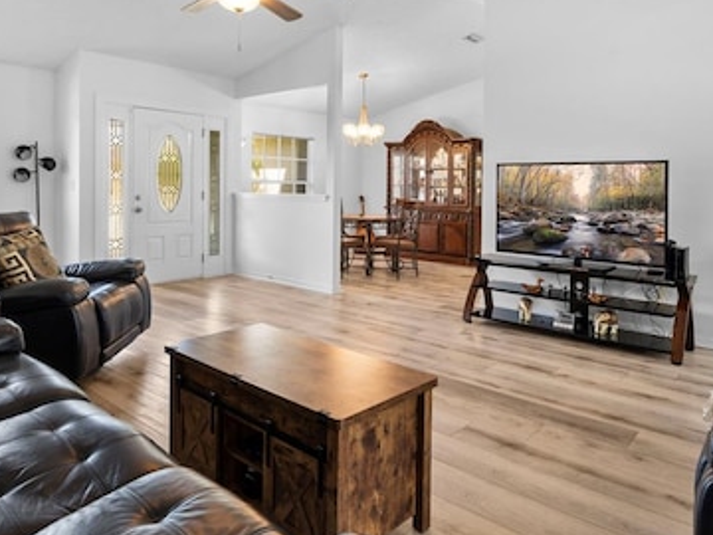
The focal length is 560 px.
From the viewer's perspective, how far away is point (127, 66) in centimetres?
595

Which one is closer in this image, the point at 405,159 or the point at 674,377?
the point at 674,377

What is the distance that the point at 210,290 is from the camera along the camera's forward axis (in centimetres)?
614

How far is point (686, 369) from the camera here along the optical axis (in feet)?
11.8

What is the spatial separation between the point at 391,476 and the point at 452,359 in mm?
1987

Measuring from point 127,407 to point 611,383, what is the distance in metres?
2.66

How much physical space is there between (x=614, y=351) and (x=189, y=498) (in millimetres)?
3447

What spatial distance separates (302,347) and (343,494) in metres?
0.70

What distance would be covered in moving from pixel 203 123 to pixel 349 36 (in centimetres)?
209

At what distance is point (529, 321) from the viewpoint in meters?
4.46

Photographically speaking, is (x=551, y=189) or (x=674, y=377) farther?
(x=551, y=189)

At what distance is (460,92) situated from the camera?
859 cm

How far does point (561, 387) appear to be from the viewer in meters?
3.25

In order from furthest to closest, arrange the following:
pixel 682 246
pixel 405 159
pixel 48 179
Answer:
pixel 405 159 → pixel 48 179 → pixel 682 246

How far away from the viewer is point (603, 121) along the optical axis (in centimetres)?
428

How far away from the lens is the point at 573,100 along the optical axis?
4.39m

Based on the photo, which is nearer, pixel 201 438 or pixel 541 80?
pixel 201 438

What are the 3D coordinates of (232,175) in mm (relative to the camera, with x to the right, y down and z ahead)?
(-1601, -1214, 7177)

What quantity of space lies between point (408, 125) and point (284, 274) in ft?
12.8

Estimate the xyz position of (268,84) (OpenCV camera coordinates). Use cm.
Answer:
(-106, -222, 657)

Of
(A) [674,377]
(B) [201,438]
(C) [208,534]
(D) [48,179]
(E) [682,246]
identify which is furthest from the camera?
(D) [48,179]

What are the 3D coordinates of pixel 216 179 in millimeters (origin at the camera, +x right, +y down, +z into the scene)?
(-1771, -1141, 7042)

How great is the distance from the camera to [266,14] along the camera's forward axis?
544 centimetres
